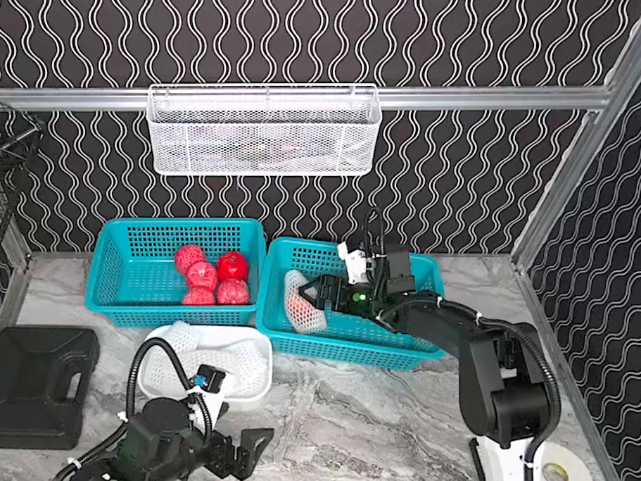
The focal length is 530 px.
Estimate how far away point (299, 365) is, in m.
1.05
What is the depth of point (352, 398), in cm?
99.9
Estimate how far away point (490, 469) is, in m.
0.66
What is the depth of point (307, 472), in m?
0.91
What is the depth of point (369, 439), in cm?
95.2
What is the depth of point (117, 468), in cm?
64.6
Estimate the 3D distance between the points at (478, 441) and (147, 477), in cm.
40.6
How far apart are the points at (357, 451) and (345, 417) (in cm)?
6.5
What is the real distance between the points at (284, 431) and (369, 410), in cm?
16.7
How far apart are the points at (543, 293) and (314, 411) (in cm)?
63.4
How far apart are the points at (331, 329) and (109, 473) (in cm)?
60.5
